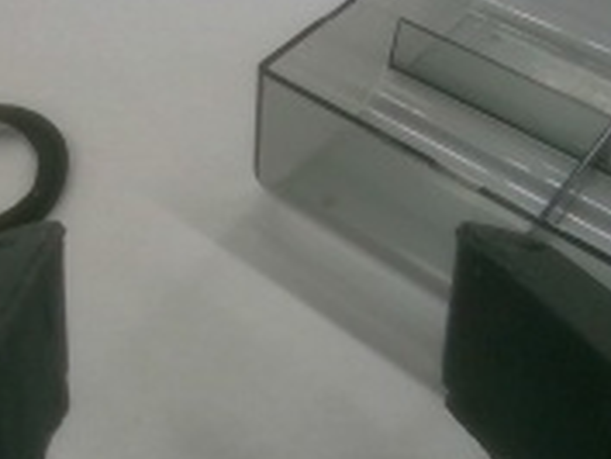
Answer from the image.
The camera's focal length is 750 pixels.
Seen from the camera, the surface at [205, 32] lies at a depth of 23.6 cm.
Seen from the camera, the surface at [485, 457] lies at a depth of 16.1 cm.
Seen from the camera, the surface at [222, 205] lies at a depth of 19.3 cm.
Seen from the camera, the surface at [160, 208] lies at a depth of 19.0 cm.
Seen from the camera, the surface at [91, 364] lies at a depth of 16.2 cm.
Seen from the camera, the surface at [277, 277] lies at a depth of 18.1 cm.
